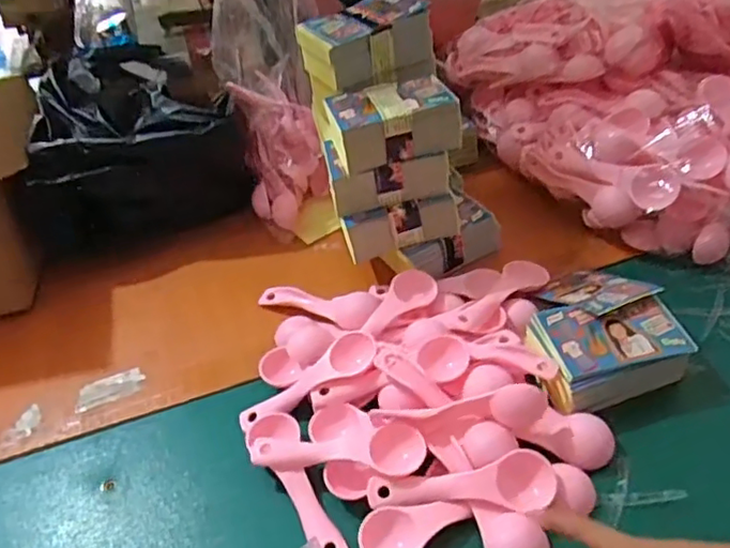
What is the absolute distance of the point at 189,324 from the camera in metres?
0.54

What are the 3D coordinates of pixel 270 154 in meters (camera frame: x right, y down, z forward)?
(-0.092, -0.116, 0.611)

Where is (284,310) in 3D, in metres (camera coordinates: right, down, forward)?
(-0.069, 0.031, 0.534)

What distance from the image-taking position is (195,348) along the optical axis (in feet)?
1.69

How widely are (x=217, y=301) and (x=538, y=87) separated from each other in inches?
14.94

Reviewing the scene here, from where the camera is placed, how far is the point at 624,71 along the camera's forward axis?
59.6 centimetres

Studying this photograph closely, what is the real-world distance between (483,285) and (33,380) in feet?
1.22

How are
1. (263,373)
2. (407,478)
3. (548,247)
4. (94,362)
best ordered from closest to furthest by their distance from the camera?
(407,478) → (263,373) → (94,362) → (548,247)

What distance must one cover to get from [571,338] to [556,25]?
13.11 inches

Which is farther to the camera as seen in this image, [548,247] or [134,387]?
[548,247]

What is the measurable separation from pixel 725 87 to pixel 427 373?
0.37 metres

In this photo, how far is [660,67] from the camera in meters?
0.60

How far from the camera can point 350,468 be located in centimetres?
40.3

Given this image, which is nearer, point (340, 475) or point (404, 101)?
point (340, 475)

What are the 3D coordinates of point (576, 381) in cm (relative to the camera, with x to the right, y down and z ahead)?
(14.0, 7.1, 41.7)

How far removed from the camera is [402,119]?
463 millimetres

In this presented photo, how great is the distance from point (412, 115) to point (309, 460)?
0.839ft

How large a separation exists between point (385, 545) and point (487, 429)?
9.8 centimetres

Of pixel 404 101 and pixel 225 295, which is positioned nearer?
pixel 404 101

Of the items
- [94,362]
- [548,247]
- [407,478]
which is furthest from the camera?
[548,247]

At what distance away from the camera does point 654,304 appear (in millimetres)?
457

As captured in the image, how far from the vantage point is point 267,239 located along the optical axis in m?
0.61

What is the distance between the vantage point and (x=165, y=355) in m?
0.51
